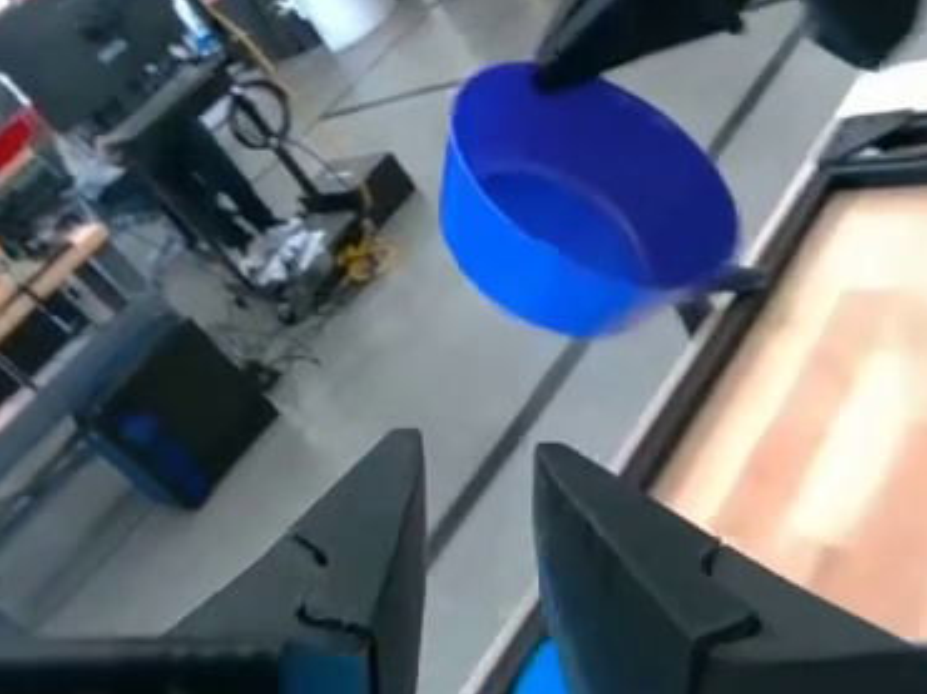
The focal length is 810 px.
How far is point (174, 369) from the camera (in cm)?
265.9
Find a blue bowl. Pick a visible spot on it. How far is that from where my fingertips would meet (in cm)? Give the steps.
Where the fingertips would meet: at (480, 474), depth ≈ 11.0 cm
Blue bowl: at (590, 214), depth ≈ 35.5 cm
Forward = object depth - fingertip depth = 35.5 - 11.0 = 24.5 cm
Right of the fingertips ≈ 7.1 cm
Down from the fingertips ≈ -7.1 cm
Distance = √(forward² + right² + down²) = √(24.5² + 7.1² + (-7.1)²) = 26.5 cm
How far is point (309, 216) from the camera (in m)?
3.630
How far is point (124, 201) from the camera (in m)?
3.424
